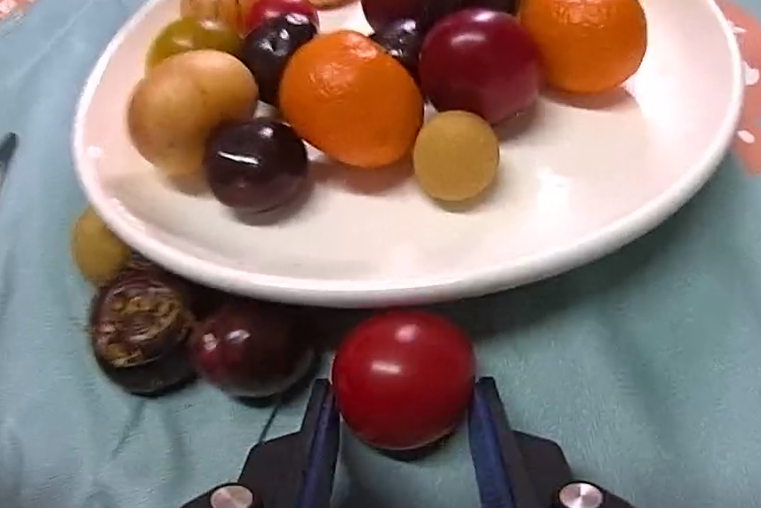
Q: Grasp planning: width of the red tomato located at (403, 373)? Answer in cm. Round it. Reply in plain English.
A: I'd say 3 centimetres.
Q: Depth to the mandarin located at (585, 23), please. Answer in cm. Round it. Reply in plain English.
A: Looks like 16 centimetres.
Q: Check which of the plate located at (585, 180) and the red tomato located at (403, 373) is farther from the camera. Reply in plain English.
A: The plate.
